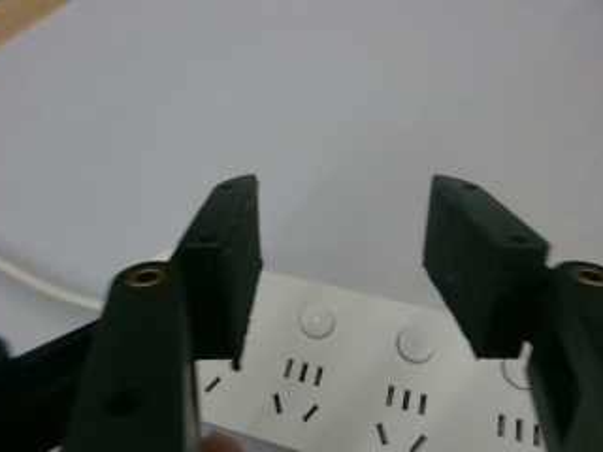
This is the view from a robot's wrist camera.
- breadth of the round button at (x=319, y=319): 1.5 cm
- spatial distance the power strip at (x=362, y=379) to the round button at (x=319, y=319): 3.0 cm
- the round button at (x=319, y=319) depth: 17.7 cm
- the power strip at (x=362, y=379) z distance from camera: 16.6 cm
